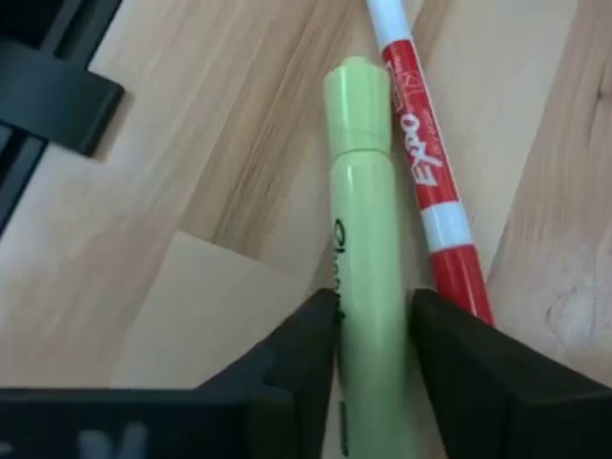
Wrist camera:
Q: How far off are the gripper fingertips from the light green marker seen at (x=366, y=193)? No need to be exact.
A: The gap is 0.03 m.
